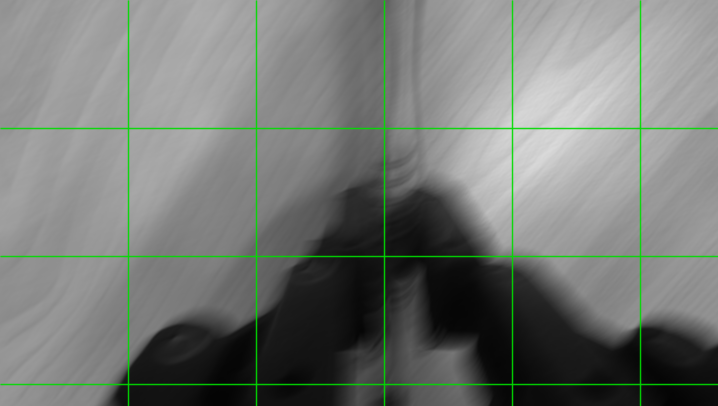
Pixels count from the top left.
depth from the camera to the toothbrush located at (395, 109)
The toothbrush located at (395, 109) sits 8.2 cm from the camera.
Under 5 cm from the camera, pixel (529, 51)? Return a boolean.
False
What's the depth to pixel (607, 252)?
Looking through the camera, pixel (607, 252) is about 12.4 cm away.
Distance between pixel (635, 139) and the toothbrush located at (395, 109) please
The toothbrush located at (395, 109) lies at a distance from pixel (635, 139) of about 9.1 cm.
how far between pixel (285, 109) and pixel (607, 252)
A string stretched from pixel (285, 109) to pixel (607, 252) would measure 11.9 cm.
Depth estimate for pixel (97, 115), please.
The distance between the lens and pixel (97, 115) is 12.3 cm.
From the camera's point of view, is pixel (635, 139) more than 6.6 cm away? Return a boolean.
True
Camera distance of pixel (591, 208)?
The estimated depth of pixel (591, 208) from the camera is 12.3 cm.
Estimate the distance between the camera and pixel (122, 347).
The camera depth at pixel (122, 347) is 13.2 cm.
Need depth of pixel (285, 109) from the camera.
The z-distance from the camera to pixel (285, 109) is 12.1 cm.
